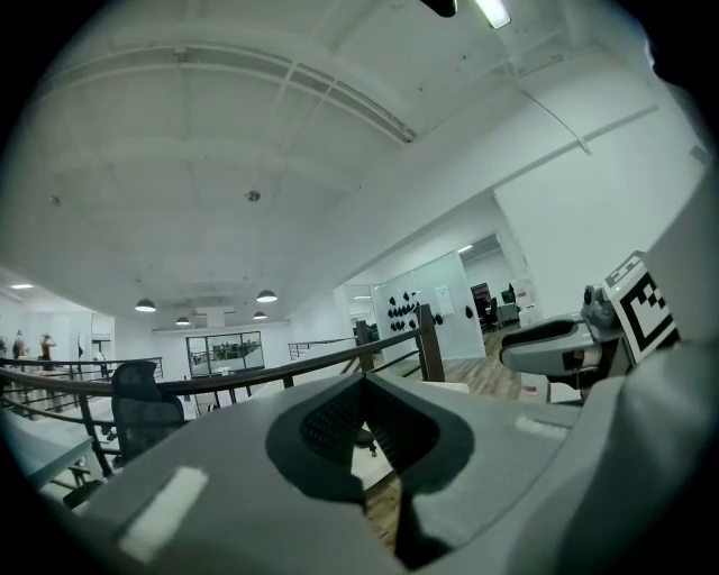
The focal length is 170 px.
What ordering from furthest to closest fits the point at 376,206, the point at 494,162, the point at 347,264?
the point at 347,264
the point at 376,206
the point at 494,162

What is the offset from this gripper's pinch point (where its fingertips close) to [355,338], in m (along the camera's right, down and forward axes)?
(-0.113, 0.879, 3.064)

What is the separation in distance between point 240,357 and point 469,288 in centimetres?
682.2

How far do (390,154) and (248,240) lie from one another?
3169 millimetres

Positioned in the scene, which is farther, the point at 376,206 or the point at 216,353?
the point at 216,353

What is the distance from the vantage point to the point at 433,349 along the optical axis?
183.2cm

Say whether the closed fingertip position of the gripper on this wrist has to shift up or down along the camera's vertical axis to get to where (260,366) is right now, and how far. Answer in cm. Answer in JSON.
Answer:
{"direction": "down", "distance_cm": 249.9}

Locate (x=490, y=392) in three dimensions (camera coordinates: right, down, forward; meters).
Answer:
(1.687, 1.339, 1.687)

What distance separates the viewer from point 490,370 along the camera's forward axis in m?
2.300

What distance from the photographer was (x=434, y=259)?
3824mm

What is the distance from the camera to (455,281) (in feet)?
11.361

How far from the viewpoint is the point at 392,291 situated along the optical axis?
4843 millimetres

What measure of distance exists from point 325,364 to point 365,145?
282.0 centimetres

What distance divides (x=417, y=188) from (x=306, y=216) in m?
2.217

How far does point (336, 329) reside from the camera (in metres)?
4.102

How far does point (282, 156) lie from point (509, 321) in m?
6.578

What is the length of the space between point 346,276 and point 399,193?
169.5cm

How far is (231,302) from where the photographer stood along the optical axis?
482.5cm

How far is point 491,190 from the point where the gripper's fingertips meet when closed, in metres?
1.984

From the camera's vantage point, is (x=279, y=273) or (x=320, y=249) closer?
(x=320, y=249)

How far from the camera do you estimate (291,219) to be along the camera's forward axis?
10.108ft

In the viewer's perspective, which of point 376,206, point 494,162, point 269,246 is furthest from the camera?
point 269,246

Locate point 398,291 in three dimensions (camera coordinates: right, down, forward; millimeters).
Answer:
(1048, 36, 4692)

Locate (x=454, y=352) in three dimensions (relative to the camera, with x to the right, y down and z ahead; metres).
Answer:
(2.135, 1.420, 3.461)

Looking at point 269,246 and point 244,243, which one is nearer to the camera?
point 244,243

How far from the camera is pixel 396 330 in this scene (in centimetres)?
473.5

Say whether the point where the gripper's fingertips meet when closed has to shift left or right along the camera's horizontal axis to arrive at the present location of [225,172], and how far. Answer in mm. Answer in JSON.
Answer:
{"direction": "left", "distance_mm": 1937}
